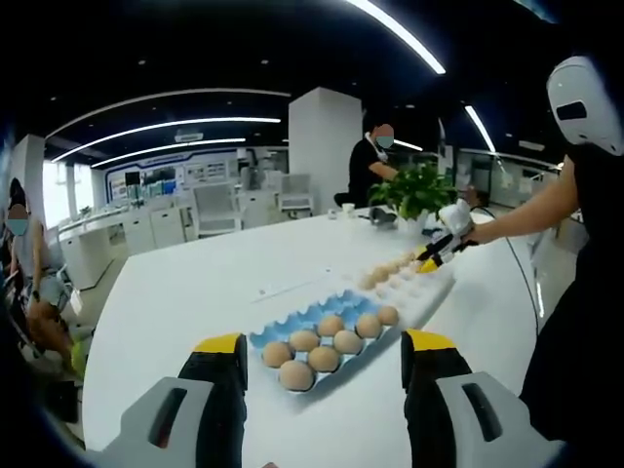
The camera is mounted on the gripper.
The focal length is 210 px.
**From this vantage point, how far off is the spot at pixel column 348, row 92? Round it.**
330 centimeters

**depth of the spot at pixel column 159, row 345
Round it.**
27 centimeters

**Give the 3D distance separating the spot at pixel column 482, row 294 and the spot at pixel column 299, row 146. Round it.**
387 centimeters

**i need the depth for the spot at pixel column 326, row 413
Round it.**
20 centimeters

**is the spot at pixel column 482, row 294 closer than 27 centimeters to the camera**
no

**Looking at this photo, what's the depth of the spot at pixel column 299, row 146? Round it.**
369 centimeters

